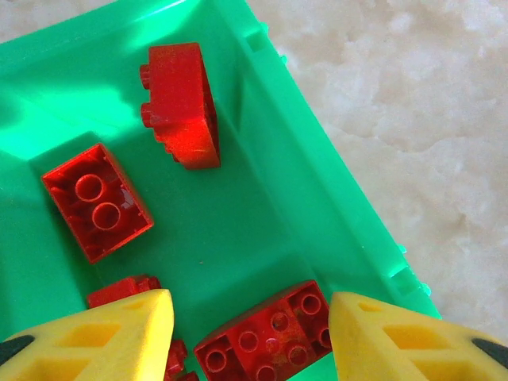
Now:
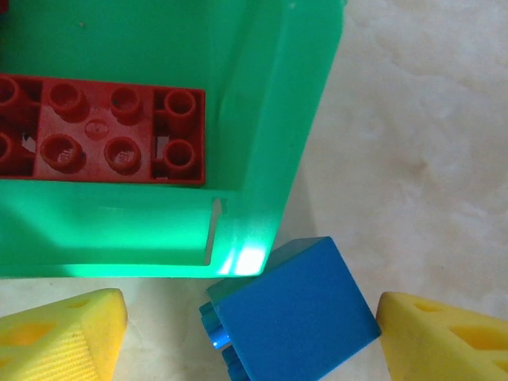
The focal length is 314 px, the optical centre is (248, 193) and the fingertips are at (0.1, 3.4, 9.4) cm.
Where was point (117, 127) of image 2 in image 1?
[281, 335]
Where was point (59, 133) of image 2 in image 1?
[261, 367]
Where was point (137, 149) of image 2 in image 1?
[299, 343]
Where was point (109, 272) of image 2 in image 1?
out of view
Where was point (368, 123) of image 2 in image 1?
[410, 209]
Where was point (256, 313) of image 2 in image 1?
out of view
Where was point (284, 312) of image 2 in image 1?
out of view
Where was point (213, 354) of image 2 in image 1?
out of view
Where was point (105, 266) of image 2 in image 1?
out of view
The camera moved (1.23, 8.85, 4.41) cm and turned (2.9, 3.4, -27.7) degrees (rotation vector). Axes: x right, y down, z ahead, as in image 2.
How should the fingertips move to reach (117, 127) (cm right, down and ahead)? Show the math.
Same point in image 1: (281, 335)
Lens distortion: small
Without the rotation = (281, 335) rotated by (-2.9, -3.4, 27.7) degrees = (188, 349)
Parallax in y = 349 - 127 = 222 px
Pixels from centre = 349 - 193 = 156 px
Depth = (focal length · move down - pixels from centre · move ahead) / parallax = (314 · 8.85 - 156 · 4.41) / 222 = (2778.9 - 687.96) / 222 = 2090.94 / 222 = 9.4 cm
Right of the camera = (x - centre x) · depth / focal length = (117 - 248) · 9.4 / 314 = -3.9 cm
Down from the camera = (y - centre y) · depth / focal length = (127 - 193) · 9.4 / 314 = -2.0 cm
From the fingertips = (right, down, depth) - fingertips = (-3.9, -2.0, 9.4) - (0.1, 3.4, 9.4) = (-4.0, -5.4, 0.0) cm
Would closing now pinch that exact spot? no
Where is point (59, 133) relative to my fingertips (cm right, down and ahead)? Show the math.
Same point in image 1: (261, 367)
Lens distortion: small
Without the rotation = (261, 367) rotated by (-2.9, -3.4, 27.7) degrees = (154, 370)
Parallax in y = 370 - 133 = 237 px
Pixels from centre = 370 - 193 = 177 px
Depth = (focal length · move down - pixels from centre · move ahead) / parallax = (314 · 8.85 - 177 · 4.41) / 237 = (2778.9 - 780.57) / 237 = 1998.33 / 237 = 8.4 cm
Right of the camera = (x - centre x) · depth / focal length = (59 - 248) · 8.4 / 314 = -5.1 cm
Down from the camera = (y - centre y) · depth / focal length = (133 - 193) · 8.4 / 314 = -1.6 cm
From the fingertips = (right, down, depth) - fingertips = (-5.1, -1.6, 8.4) - (0.1, 3.4, 9.4) = (-5.2, -5.0, -1.0) cm
Would closing now pinch that exact spot? no
